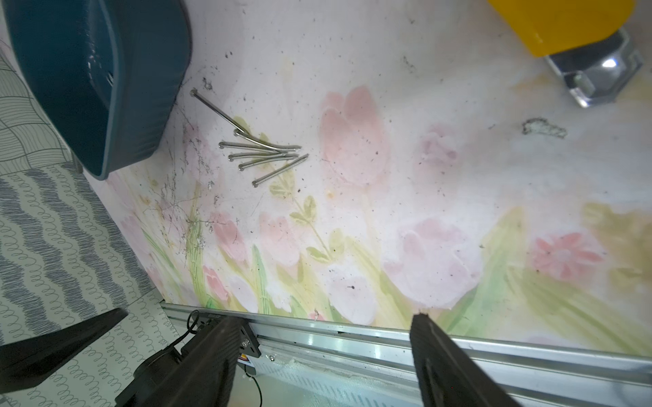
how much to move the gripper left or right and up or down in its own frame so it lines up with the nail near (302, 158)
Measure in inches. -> 0.8 in to the left, 1.2 in up
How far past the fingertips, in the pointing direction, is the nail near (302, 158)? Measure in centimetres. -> About 12.5 cm
